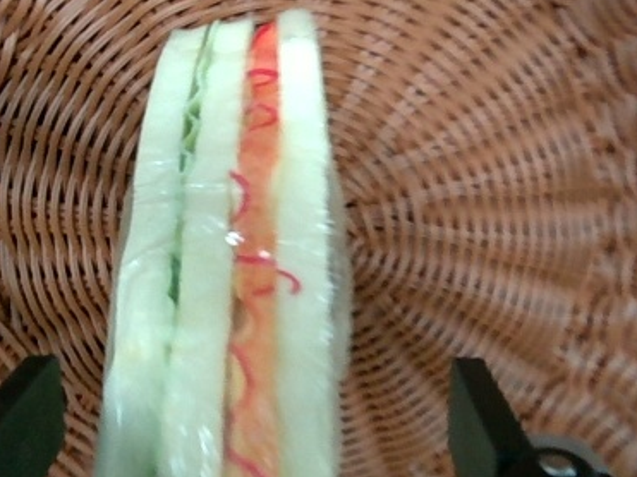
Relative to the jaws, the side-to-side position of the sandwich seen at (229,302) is 6 millimeters left.
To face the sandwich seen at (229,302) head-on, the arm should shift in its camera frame up.
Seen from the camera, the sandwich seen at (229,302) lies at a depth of 148 millimeters.
